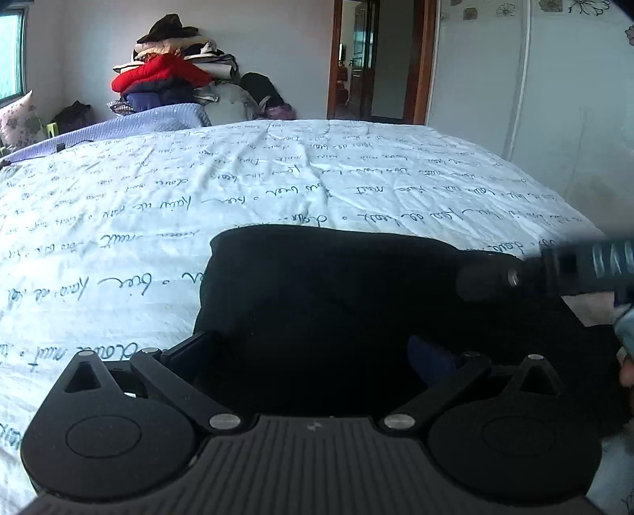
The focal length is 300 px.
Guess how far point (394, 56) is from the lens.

3.15m

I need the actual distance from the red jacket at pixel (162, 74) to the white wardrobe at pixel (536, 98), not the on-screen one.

1.95m

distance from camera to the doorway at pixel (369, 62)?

3.44m

